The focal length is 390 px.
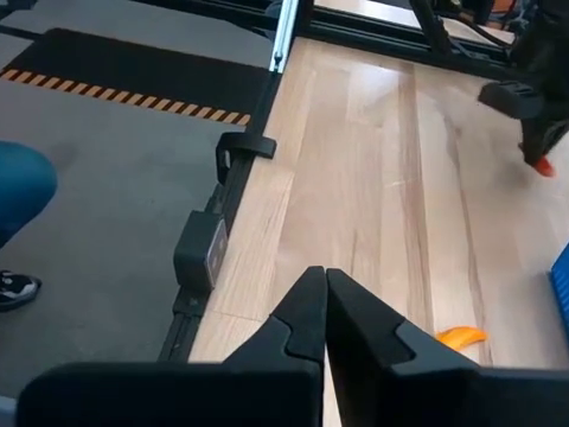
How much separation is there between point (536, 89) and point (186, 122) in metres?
1.472

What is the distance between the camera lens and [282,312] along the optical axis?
0.076 m

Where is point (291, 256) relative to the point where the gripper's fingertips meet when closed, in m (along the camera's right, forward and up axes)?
(-0.006, 0.230, -0.019)

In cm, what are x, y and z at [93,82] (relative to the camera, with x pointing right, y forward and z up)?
(-86.4, 175.1, 59.2)

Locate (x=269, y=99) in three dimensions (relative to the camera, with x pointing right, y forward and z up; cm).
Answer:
(-1.8, 47.8, 14.1)

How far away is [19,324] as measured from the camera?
108.9cm

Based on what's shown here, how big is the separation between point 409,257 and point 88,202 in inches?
50.89

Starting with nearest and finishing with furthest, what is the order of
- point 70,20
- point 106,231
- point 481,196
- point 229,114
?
point 481,196
point 106,231
point 229,114
point 70,20

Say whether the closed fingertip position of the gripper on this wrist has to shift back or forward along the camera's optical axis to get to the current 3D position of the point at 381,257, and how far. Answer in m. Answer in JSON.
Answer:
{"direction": "forward", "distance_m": 0.241}

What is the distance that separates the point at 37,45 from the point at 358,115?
201.9 centimetres

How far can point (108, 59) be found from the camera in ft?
6.145

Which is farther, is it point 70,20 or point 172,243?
point 70,20

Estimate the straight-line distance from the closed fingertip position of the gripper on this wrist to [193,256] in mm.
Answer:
179

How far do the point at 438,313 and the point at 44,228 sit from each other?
1332 mm

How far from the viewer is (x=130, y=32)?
80.53 inches

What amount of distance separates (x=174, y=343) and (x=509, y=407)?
0.278 metres

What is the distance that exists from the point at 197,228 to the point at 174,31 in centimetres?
214.0

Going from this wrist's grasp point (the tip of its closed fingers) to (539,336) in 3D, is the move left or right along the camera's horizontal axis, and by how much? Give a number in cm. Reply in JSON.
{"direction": "right", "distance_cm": 20.6}

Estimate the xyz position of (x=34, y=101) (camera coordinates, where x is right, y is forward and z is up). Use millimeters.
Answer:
(-1049, 1631, 472)

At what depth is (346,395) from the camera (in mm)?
79

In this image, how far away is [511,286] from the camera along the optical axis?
34.8 centimetres

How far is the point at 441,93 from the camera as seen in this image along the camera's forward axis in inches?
21.14

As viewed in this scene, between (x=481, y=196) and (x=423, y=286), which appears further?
(x=481, y=196)

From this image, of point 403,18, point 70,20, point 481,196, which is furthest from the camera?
point 70,20

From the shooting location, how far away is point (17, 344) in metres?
1.056

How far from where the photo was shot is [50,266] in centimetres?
120.5

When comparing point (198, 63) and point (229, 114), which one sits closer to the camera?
point (229, 114)
